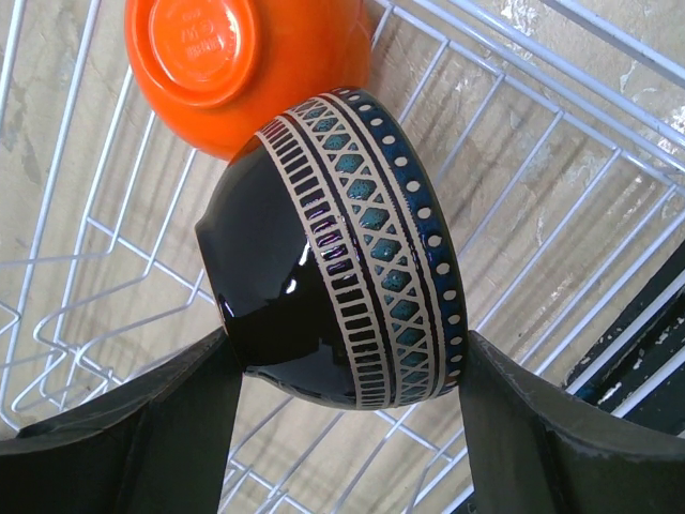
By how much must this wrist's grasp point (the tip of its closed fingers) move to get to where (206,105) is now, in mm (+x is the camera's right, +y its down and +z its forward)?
(-56, -84, 35)

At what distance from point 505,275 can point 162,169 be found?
0.724ft

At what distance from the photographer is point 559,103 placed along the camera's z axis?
21.8 centimetres

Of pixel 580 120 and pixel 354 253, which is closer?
pixel 354 253

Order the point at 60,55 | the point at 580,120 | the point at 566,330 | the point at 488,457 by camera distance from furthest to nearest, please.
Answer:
the point at 60,55 > the point at 566,330 > the point at 580,120 > the point at 488,457

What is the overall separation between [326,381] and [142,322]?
0.260 metres

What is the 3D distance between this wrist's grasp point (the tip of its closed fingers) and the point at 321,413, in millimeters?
198

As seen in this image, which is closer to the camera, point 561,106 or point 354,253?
point 354,253

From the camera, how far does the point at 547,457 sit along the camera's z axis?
65 mm

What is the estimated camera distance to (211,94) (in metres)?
0.182

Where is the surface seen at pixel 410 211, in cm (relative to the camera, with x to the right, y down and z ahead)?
(1.7, -1.1, 11.3)

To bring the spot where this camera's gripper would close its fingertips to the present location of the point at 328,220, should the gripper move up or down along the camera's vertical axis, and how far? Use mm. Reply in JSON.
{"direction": "up", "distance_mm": 34}

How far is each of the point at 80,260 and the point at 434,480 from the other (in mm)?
292

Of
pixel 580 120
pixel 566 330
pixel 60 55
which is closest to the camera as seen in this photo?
pixel 580 120

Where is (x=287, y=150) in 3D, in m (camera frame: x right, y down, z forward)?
(-0.014, -0.028, 0.123)

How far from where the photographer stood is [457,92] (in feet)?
0.755

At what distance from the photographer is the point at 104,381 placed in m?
0.382

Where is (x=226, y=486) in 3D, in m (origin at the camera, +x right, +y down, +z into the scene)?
(-0.094, 0.187, 0.381)

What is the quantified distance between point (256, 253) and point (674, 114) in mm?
205

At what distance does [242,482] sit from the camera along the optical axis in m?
0.373

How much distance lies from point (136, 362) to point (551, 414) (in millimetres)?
352

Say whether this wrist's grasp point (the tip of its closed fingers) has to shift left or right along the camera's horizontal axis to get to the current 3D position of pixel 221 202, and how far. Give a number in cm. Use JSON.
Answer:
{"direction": "left", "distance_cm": 3.8}

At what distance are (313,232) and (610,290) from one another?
192mm

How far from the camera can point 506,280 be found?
0.253m

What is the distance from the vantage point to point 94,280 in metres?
0.349

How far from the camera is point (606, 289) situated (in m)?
0.237
